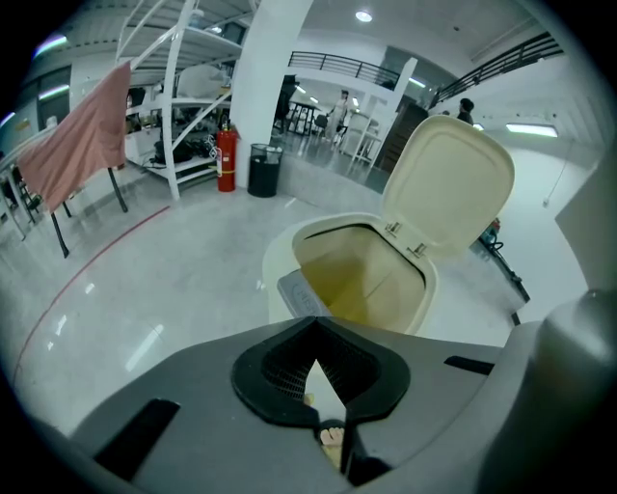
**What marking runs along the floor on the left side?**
A thin red line runs across the pale, shiny floor.

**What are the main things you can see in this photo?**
There is a cream container with its lid open, a red fire extinguisher, a black bin, a pink cloth, a white shelving rack and part of a grey gripper.

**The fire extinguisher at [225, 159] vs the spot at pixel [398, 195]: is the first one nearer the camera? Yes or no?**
No

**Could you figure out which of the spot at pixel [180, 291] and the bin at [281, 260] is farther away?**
spot at pixel [180, 291]

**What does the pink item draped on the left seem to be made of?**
It seems to be made of fabric.

